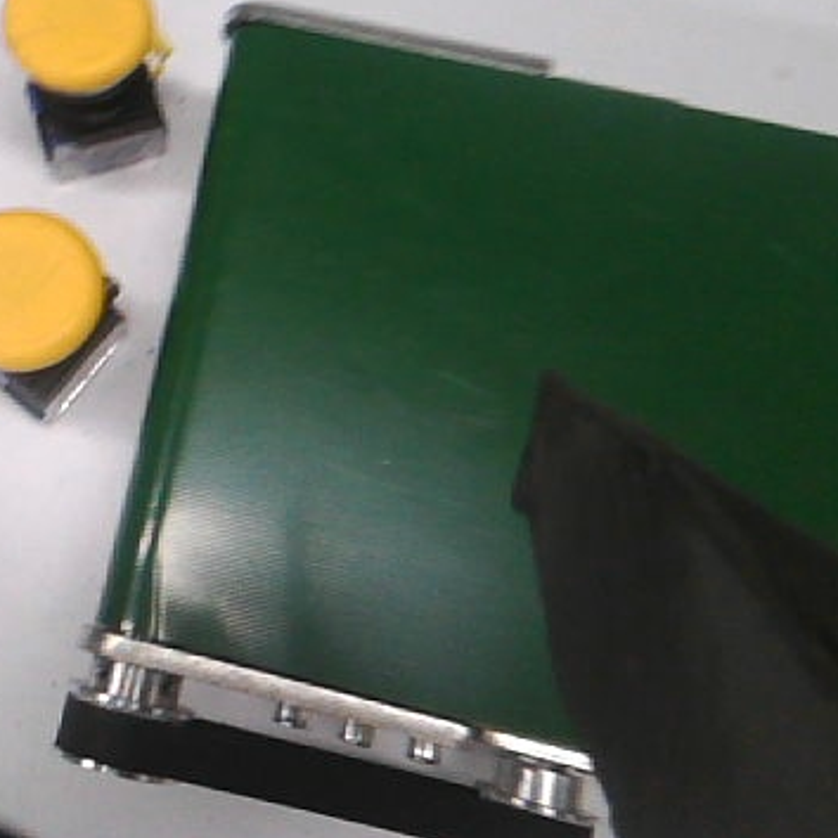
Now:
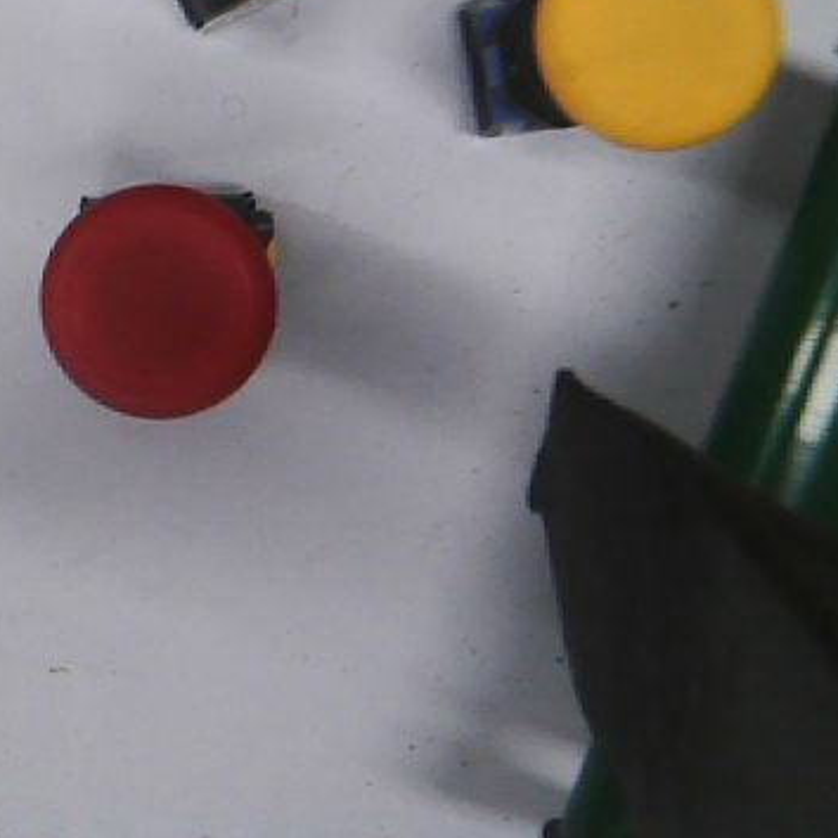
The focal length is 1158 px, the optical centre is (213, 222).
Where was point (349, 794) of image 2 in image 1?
[1, 736]
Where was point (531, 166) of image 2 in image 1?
[103, 198]
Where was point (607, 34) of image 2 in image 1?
[39, 19]
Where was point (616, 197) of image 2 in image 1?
[168, 212]
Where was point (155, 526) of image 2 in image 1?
out of view
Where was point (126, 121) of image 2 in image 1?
out of view
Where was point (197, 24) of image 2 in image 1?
out of view
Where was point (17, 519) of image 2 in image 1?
out of view
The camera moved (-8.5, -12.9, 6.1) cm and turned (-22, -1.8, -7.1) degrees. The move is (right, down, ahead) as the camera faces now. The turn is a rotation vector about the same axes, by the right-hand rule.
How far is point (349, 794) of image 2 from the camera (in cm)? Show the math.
Match in image 1: (1, 736)
Lens distortion: small
Corrected for the turn = (1, 736) rotated by (22, 1.8, 7.1) degrees = (24, 236)
Shift in y = 236 − 794 = -558 px
Pixels from centre = 236 − 222 = 14 px
Depth = (focal length × move down − pixels from centre × move ahead) ÷ shift = (1158 × (-12.9) − 14 × 6.1) ÷ (-558) = (-14938.2 − 85.4) ÷ (-558) = -15023.6 ÷ (-558) = 26.9 cm
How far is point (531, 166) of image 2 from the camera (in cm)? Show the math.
Match in image 1: (103, 198)
Lens distortion: small
Corrected for the turn = (103, 198) rotated by (22, 1.8, 7.1) degrees = (165, -285)
Shift in y = -285 − 166 = -451 px
Pixels from centre = -285 − 222 = -507 px
Depth = (focal length × move down − pixels from centre × move ahead) ÷ shift = (1158 × (-12.9) − (-507) × 6.1) ÷ (-451) = (-14938.2 − (-3092.7)) ÷ (-451) = -11845.5 ÷ (-451) = 26.3 cm
